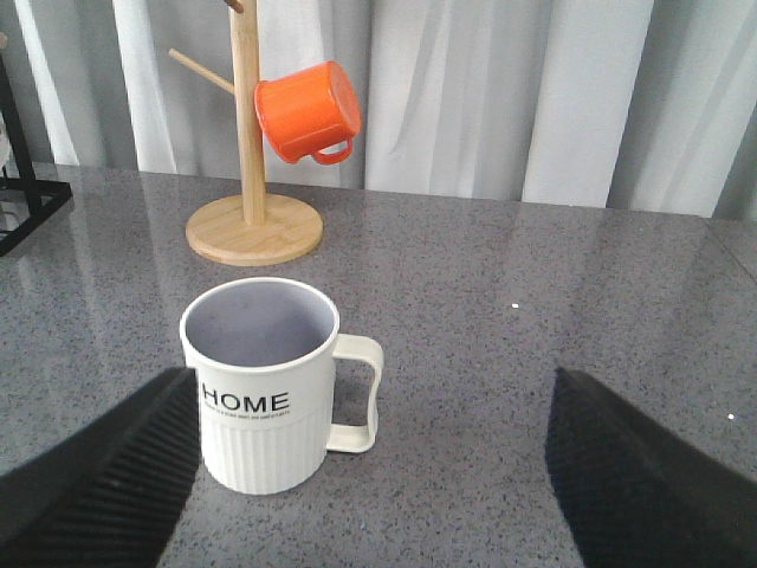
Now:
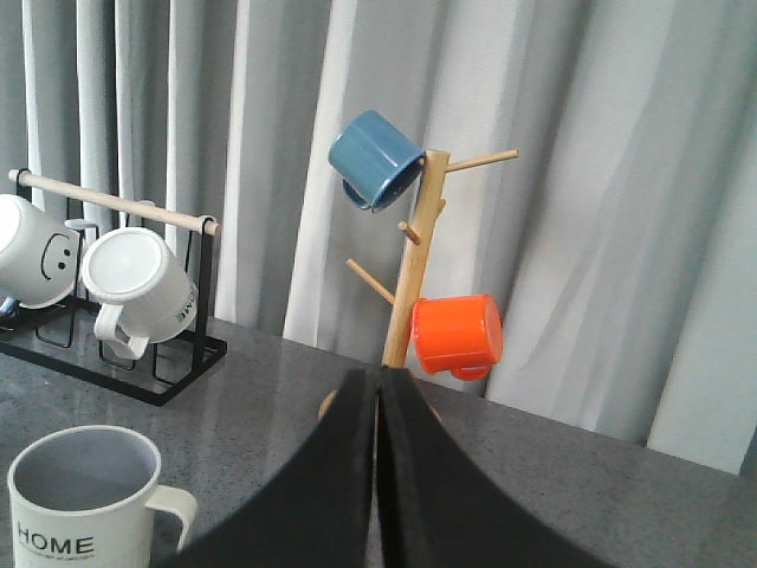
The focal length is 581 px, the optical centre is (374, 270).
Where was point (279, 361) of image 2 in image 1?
[137, 193]
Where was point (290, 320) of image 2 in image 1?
[141, 150]
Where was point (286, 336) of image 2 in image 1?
[142, 169]
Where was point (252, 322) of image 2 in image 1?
[101, 162]
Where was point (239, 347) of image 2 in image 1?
[87, 187]
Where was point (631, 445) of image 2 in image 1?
[506, 202]
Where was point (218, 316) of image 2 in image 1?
[59, 162]
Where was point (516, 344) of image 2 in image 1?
[383, 125]
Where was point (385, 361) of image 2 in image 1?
[242, 165]
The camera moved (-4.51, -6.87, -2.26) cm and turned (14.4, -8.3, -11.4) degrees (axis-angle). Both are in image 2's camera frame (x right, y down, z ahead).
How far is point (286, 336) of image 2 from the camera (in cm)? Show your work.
In image 1: (142, 169)
Lens distortion: small
Corrected for the turn = (142, 169) rotated by (-14.4, 8.3, 11.4) degrees = (247, 284)
Shift in y = 284 - 336 = -52 px
Pixels from centre = 284 - 270 = 14 px
Depth = (focal length * move down - pixels from centre * move ahead) / shift = (581 * (-6.87) - 14 * (-2.26)) / (-52) = (-3991.47 - (-31.64)) / (-52) = -3959.83 / (-52) = 76.2 cm
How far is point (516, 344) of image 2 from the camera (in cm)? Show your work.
In image 1: (383, 125)
Lens distortion: small
Corrected for the turn = (383, 125) rotated by (-14.4, 8.3, 11.4) degrees = (480, 285)
Shift in y = 285 - 344 = -59 px
Pixels from centre = 285 - 270 = 15 px
Depth = (focal length * move down - pixels from centre * move ahead) / shift = (581 * (-6.87) - 15 * (-2.26)) / (-59) = (-3991.47 - (-33.9)) / (-59) = -3957.57 / (-59) = 67.1 cm
